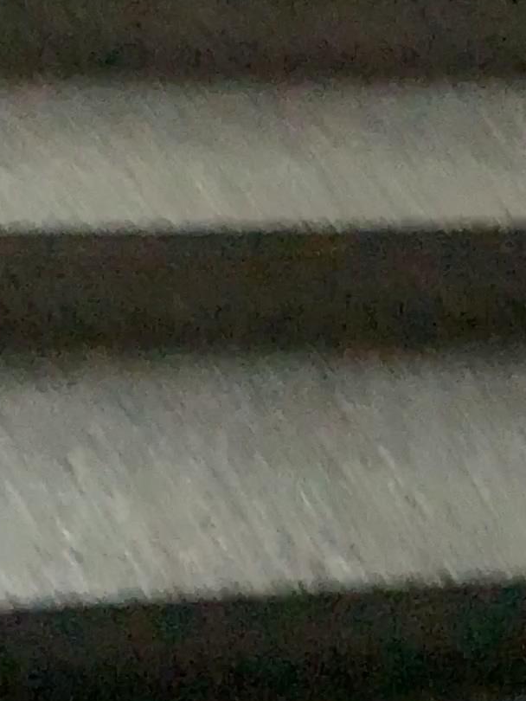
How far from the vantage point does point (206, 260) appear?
1.35m

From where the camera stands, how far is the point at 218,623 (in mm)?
1207

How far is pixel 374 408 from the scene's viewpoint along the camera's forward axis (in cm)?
132

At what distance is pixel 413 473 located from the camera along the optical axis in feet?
4.09

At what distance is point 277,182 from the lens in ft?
4.48

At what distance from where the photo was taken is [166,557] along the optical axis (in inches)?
46.1

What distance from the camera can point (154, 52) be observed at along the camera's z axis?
58.7 inches
